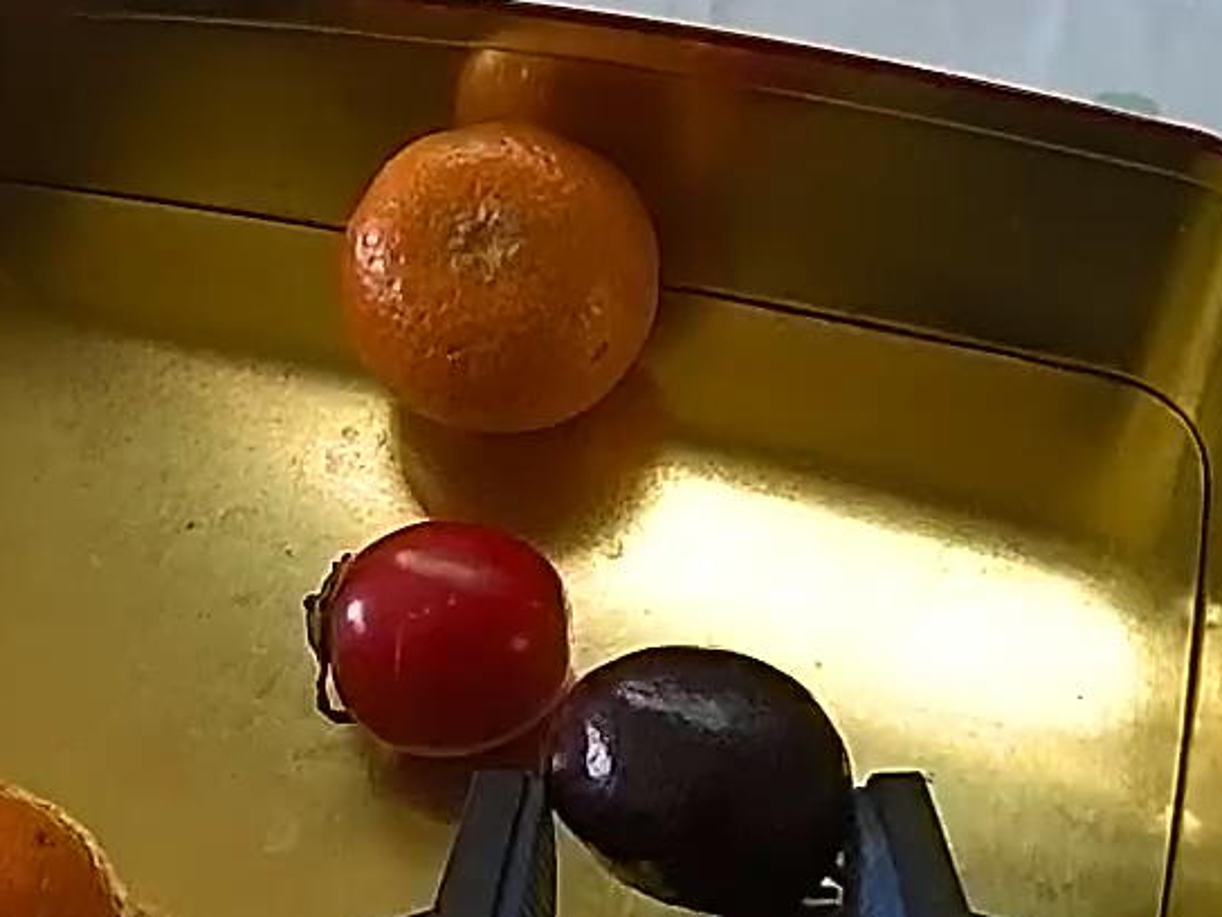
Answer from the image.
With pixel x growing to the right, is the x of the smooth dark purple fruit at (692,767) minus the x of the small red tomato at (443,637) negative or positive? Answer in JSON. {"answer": "positive"}
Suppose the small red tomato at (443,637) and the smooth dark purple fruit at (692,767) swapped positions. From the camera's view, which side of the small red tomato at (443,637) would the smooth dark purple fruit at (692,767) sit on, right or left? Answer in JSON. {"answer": "left"}
